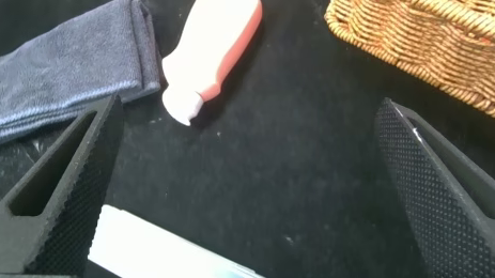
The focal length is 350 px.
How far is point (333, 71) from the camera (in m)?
0.256
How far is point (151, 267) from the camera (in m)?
0.221
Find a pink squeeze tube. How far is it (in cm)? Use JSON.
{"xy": [223, 18], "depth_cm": 26.4}
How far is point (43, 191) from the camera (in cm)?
8.8
